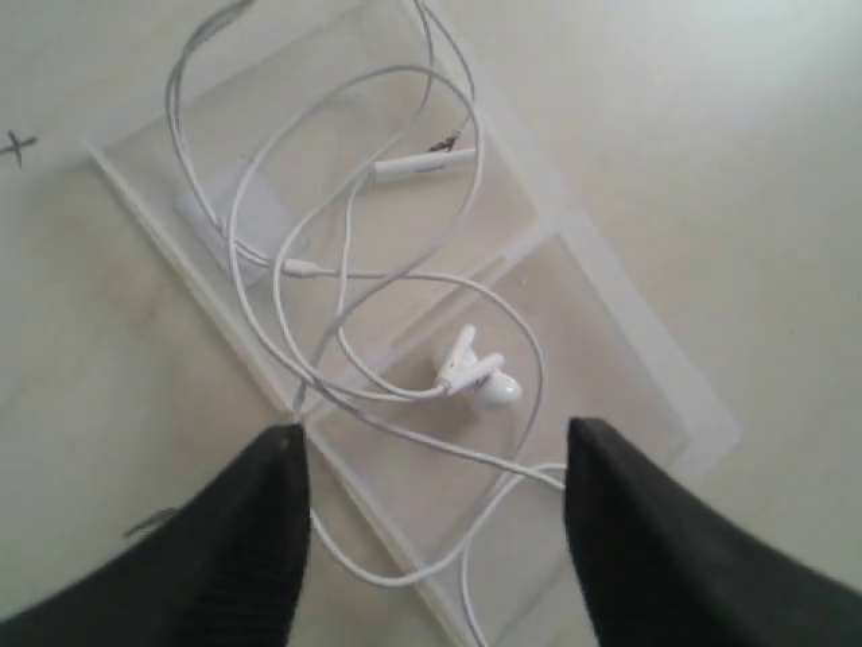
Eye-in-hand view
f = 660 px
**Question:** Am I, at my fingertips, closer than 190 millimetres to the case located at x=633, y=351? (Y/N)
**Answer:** Y

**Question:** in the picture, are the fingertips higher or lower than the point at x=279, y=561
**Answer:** higher

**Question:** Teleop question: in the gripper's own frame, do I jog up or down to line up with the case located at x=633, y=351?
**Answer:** down

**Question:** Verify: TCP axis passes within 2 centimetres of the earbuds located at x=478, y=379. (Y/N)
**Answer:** N

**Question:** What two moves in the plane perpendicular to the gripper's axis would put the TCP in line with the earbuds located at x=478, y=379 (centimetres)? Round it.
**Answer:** 1 centimetre right and 3 centimetres down

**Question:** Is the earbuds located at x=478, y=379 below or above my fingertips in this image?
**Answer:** above

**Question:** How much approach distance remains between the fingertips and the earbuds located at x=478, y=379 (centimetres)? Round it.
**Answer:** 9 centimetres

